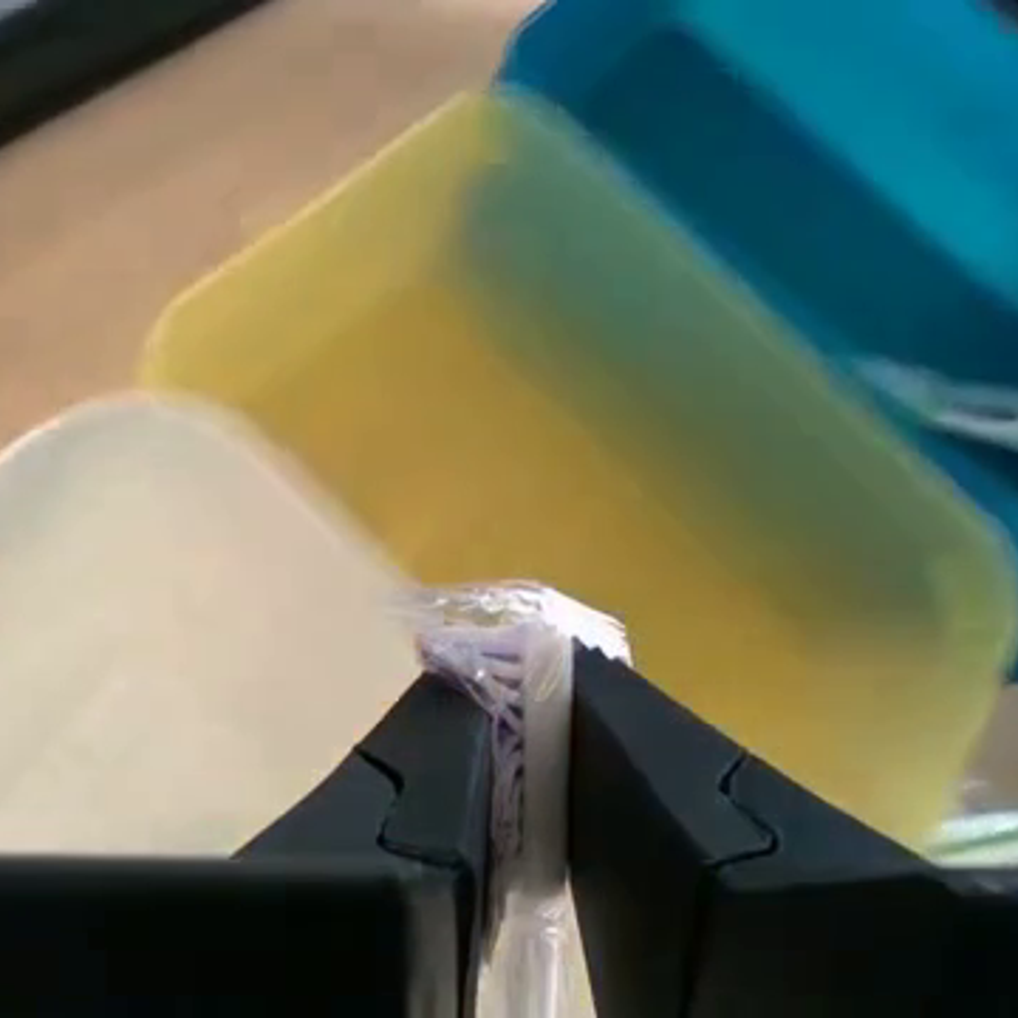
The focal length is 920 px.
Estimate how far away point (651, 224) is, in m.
0.23
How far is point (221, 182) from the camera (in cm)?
26.4
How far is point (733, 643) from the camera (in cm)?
26.5
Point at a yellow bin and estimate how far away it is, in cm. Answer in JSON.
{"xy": [550, 400], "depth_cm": 27.5}
